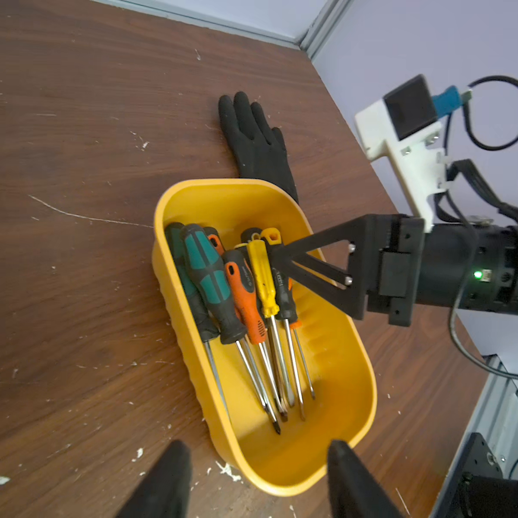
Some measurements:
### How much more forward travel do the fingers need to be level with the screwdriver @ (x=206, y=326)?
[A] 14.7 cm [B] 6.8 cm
[A] 14.7 cm

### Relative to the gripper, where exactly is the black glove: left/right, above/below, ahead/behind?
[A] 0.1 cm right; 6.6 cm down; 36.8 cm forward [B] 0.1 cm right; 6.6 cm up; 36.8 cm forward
[B] 0.1 cm right; 6.6 cm up; 36.8 cm forward

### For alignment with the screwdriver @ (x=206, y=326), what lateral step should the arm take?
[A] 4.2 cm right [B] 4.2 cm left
[B] 4.2 cm left

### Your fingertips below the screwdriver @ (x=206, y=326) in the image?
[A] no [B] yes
[B] yes

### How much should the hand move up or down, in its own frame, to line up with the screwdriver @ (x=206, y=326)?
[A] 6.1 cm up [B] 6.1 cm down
[B] 6.1 cm down

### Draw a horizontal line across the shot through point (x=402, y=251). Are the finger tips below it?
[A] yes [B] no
[A] yes

